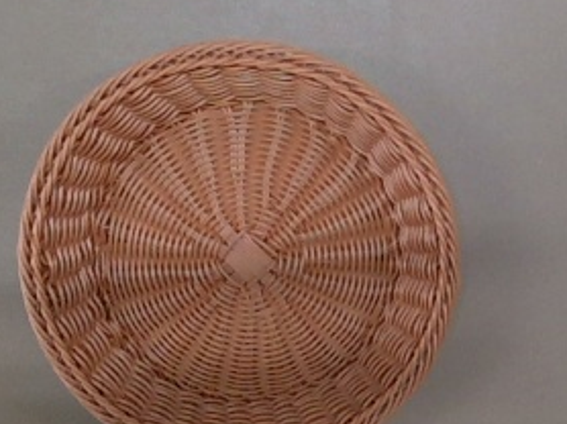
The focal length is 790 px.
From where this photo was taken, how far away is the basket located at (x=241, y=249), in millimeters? It's roughly 575 mm from the lens.
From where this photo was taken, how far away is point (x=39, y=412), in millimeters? It's roughly 608 mm from the lens.
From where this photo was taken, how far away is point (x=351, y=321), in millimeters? It's roughly 578 mm from the lens.
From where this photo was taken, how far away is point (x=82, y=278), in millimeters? It's roughly 574 mm from the lens.
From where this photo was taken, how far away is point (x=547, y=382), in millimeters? It's roughly 592 mm from the lens.
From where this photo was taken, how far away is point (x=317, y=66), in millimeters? It's roughly 516 mm from the lens.
